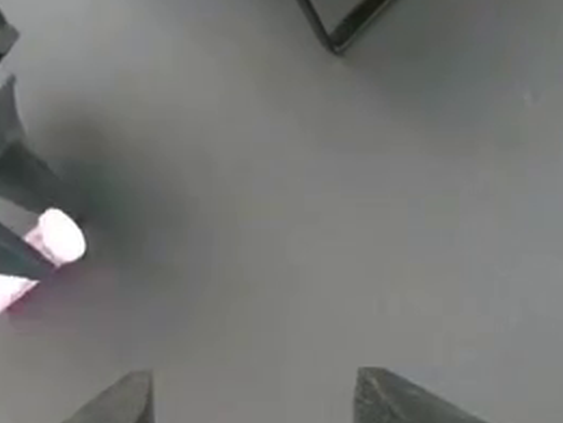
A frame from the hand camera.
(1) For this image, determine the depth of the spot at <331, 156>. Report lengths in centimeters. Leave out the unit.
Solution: 32.3
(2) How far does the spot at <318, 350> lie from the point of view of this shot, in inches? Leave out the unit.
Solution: 11.5
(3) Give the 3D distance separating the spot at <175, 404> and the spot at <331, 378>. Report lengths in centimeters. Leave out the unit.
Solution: 7.3
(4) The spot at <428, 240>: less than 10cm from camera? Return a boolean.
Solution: False
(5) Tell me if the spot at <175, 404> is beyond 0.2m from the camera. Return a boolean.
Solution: True
